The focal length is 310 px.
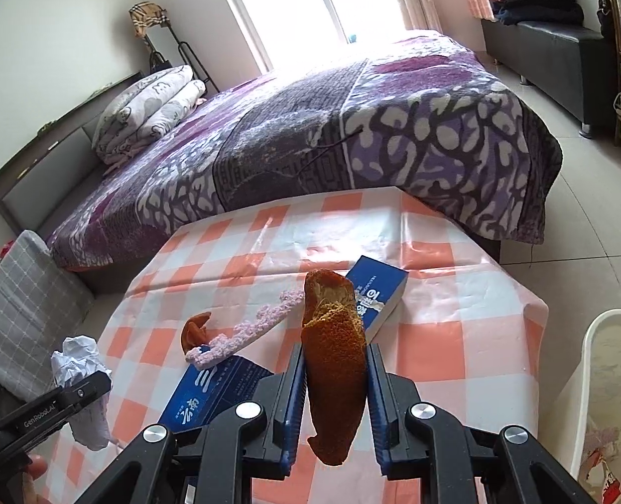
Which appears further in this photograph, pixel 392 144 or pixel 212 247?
pixel 212 247

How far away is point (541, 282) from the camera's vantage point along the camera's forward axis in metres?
0.468

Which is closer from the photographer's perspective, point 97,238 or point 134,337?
point 134,337

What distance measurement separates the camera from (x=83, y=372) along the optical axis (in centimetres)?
17.8

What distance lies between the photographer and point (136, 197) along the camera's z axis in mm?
690

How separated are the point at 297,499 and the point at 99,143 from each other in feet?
6.589

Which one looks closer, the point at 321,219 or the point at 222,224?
the point at 321,219

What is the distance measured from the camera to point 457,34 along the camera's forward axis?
5.316ft

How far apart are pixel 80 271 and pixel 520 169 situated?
5.016 ft

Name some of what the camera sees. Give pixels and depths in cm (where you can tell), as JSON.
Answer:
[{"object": "small blue box", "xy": [380, 296], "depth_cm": 26.0}, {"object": "crumpled paper", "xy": [89, 424]}, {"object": "flattened blue carton", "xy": [218, 391], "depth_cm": 23.2}, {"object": "pink strip", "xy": [252, 334], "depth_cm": 27.1}]

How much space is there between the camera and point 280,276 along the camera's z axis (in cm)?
34.9

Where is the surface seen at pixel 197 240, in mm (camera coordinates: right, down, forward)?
(-196, -23, 510)

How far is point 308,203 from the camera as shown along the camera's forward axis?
455 mm

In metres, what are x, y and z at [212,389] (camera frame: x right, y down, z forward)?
(-0.088, 0.118, 0.240)

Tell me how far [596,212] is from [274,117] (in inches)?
31.17

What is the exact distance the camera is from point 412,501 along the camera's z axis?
5.72 inches

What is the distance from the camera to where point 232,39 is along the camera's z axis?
2.086m

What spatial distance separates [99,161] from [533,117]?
2.146 m
